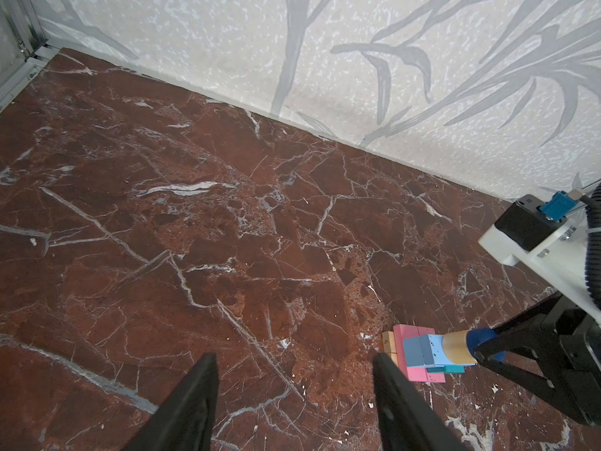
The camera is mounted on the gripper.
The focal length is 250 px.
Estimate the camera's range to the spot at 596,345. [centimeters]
Roughly 16.1 centimeters from the viewpoint.
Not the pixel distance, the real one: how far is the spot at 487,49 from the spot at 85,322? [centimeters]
It comes to 64.2 centimeters.
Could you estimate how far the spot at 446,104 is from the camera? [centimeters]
Roughly 48.8 centimeters.
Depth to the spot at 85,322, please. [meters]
0.241 meters, roughly.
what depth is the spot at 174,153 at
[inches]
Maybe 14.2 inches.
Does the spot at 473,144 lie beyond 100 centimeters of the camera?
No
